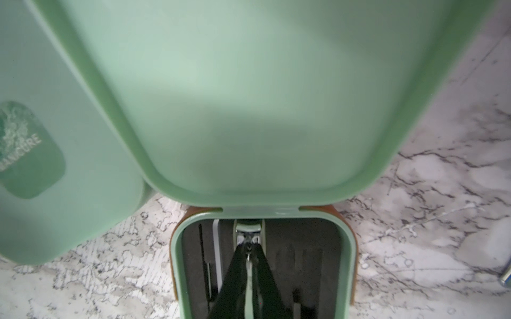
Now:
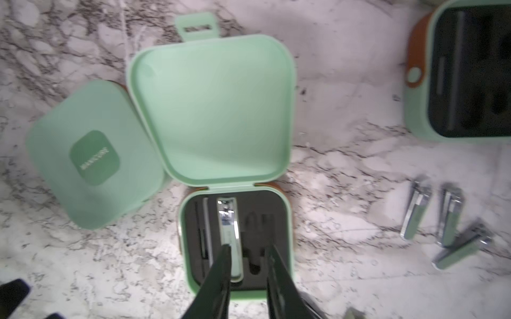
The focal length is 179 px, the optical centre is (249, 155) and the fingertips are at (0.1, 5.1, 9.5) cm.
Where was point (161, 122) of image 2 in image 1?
[131, 95]
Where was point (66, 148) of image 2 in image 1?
out of view
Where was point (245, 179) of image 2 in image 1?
[284, 198]
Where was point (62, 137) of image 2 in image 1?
out of view
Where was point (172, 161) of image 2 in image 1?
[157, 162]
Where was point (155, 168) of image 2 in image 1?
[129, 174]
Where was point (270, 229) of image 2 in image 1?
[314, 268]
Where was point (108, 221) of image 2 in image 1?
[52, 257]
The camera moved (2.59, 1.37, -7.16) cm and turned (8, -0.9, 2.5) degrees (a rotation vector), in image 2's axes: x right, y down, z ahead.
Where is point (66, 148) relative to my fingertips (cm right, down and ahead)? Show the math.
Match in image 1: out of view, so can't triangulate
Depth ≈ 16.2 cm
Right of the camera = (x - centre x) · depth / focal length = (66 - 249) · 16.2 / 179 = -16.6 cm
Down from the camera = (y - centre y) · depth / focal length = (148 - 155) · 16.2 / 179 = -0.6 cm
From the fingertips = (right, down, depth) - fingertips = (-16.6, -0.6, 16.2) - (0.1, 5.1, 9.5) = (-16.7, -5.7, 6.7) cm
Between the fingers? no
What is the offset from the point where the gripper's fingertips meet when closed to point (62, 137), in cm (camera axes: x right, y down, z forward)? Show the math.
Match in image 1: out of view, so can't triangulate
Depth ≈ 16.1 cm
Right of the camera = (x - centre x) · depth / focal length = (62 - 249) · 16.1 / 179 = -16.8 cm
Down from the camera = (y - centre y) · depth / focal length = (137 - 155) · 16.1 / 179 = -1.6 cm
From the fingertips = (right, down, depth) - fingertips = (-16.8, -1.6, 16.1) - (0.1, 5.1, 9.5) = (-16.9, -6.7, 6.6) cm
Between the fingers? no
